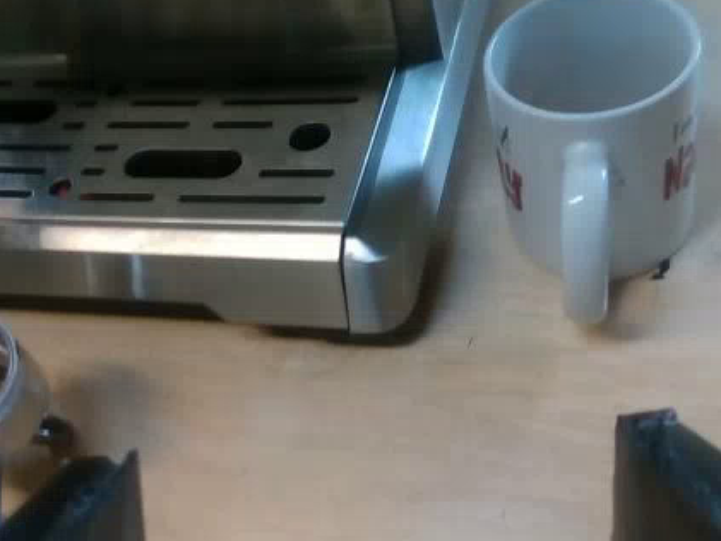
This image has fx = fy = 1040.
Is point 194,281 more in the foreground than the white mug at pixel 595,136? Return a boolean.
False
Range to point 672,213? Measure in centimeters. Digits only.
42.8
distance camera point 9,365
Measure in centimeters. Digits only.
41.8
